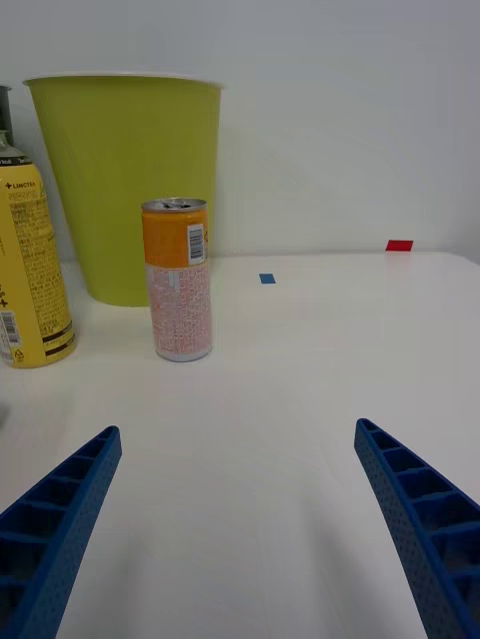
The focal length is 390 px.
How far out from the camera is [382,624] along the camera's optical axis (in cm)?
16.6

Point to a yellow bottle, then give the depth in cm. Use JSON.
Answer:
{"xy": [30, 265], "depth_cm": 30.1}

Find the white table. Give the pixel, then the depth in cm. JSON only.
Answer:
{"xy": [331, 399], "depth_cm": 30.2}

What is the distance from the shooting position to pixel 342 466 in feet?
0.796

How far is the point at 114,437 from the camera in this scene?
143 mm

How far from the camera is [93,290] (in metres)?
0.462

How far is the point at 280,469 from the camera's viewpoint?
0.241m

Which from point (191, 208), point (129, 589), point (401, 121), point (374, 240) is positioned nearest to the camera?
point (129, 589)

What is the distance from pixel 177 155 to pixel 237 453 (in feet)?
0.946

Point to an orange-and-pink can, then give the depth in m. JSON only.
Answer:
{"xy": [179, 281], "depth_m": 0.308}

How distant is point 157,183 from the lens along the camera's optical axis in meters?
0.389

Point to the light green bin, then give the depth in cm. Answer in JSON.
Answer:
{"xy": [131, 171], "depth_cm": 37.6}

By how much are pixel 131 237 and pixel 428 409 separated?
1.050ft

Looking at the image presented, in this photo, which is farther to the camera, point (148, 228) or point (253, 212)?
point (253, 212)

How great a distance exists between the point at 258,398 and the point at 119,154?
0.852ft

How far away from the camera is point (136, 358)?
352mm

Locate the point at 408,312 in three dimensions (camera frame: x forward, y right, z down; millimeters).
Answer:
(444, 193, -10)

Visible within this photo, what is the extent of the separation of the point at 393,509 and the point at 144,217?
0.256 meters

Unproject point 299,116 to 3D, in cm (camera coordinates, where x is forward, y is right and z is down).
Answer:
(54.1, 8.5, -28.4)

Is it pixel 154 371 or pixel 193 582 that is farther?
pixel 154 371

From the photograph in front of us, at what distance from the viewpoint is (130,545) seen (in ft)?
0.644
